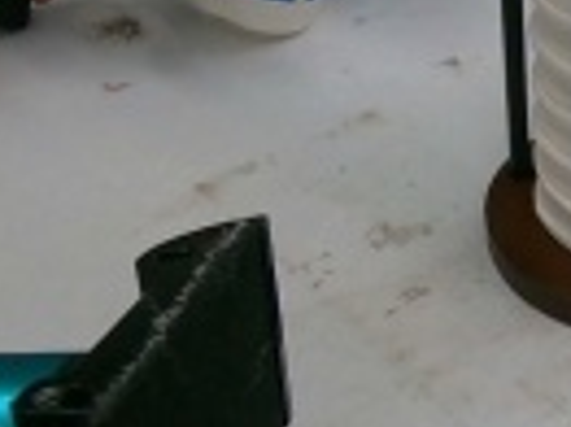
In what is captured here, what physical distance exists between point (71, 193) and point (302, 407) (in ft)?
0.467

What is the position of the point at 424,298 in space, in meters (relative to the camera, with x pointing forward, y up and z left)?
(0.280, -0.025, -0.041)

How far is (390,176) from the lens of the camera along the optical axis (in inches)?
13.24

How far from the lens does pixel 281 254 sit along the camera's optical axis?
31.1 centimetres

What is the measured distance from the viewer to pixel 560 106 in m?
0.247

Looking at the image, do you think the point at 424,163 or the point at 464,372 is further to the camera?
the point at 424,163

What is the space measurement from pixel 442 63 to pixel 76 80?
15.0cm

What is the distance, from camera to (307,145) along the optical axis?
361mm

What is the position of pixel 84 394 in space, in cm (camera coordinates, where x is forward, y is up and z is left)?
(7.7, -1.4, 1.5)

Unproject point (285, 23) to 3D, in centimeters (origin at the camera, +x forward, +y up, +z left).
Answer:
(42.5, 7.9, -0.3)

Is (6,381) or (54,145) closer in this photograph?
(6,381)

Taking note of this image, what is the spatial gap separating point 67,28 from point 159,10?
0.132 feet

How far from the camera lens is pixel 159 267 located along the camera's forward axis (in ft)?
0.321

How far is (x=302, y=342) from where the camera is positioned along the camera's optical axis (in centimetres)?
27.6

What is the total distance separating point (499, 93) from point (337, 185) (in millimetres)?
82

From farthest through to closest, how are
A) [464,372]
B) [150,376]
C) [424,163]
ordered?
[424,163] → [464,372] → [150,376]

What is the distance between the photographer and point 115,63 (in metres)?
0.439

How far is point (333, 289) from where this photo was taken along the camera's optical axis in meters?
0.292

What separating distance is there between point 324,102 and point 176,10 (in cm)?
12.0

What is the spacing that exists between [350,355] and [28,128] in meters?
0.191

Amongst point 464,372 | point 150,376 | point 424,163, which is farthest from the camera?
point 424,163

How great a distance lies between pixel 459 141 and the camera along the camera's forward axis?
34.6 centimetres
